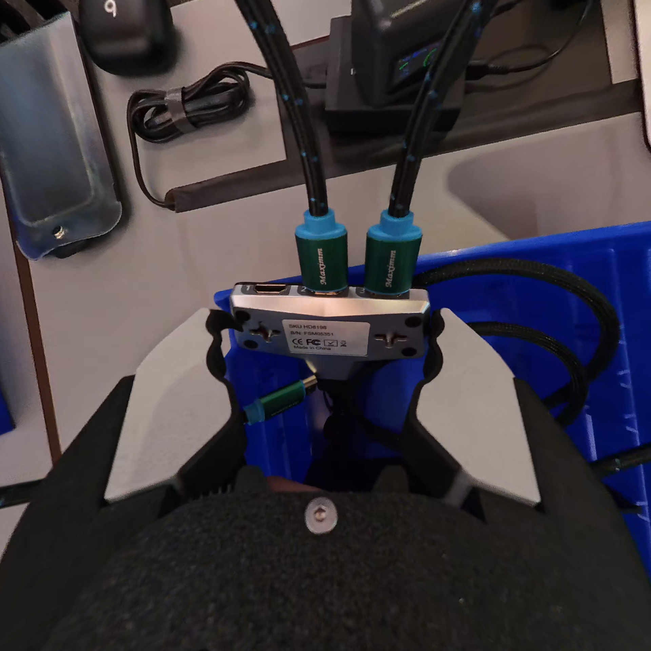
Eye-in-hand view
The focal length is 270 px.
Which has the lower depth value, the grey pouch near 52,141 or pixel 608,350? pixel 608,350
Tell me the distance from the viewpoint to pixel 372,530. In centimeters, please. around 4.7 centimeters
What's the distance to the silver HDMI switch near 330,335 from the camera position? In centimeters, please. around 12.8 centimeters
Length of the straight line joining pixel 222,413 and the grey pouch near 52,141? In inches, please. around 13.2 inches
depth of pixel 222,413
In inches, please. around 2.8 inches
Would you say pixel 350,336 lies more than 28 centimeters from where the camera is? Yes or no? no
